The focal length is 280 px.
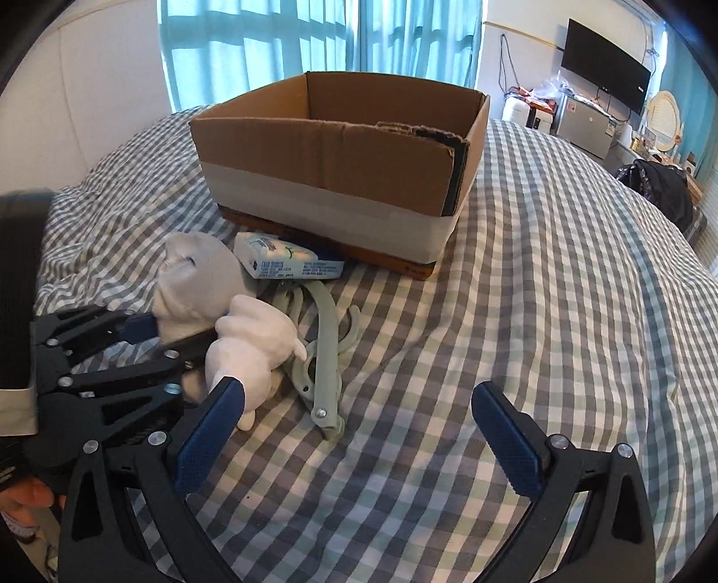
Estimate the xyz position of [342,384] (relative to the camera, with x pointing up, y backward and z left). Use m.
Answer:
(-0.050, -0.164, 0.010)

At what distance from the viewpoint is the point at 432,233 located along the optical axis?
0.164 metres

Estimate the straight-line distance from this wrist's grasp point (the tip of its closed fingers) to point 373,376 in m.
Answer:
0.041

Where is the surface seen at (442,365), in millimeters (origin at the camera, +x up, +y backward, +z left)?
(-39, -159, -51)

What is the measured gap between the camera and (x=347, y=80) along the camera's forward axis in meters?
0.248

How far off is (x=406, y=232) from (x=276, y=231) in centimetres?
11.4

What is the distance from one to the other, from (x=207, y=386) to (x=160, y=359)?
3.4 cm

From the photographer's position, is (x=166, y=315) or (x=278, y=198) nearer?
(x=166, y=315)

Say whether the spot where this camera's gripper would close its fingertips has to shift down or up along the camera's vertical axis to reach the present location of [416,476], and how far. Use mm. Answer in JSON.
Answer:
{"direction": "down", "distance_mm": 56}

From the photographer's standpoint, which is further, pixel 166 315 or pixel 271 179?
pixel 271 179

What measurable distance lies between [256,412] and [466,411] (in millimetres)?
125

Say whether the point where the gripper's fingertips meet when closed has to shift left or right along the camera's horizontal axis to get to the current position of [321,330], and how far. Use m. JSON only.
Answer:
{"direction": "left", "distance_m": 0.025}

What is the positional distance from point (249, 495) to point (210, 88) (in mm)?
1213

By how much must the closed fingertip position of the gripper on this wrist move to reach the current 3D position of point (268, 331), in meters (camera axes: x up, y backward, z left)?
(0.020, -0.015, 0.050)

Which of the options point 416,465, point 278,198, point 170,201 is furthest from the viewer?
point 170,201

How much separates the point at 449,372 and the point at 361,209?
0.374 ft

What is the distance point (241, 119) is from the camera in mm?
143

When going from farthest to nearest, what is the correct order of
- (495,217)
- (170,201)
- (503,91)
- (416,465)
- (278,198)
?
(503,91), (170,201), (495,217), (278,198), (416,465)

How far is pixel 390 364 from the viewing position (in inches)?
6.72

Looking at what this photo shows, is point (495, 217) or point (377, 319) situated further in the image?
point (495, 217)

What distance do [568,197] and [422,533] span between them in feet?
1.185

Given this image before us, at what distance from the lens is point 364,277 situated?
213 mm

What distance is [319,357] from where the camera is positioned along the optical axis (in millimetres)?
169

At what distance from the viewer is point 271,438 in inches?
5.58

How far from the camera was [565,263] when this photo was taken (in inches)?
7.59

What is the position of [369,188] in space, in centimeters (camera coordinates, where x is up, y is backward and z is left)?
(6.6, -15.3, -0.6)
